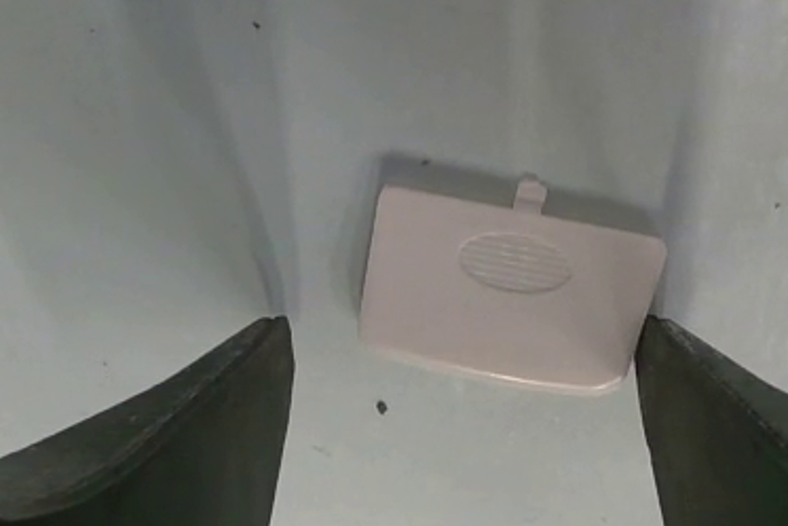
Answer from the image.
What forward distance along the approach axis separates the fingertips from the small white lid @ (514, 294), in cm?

0.6

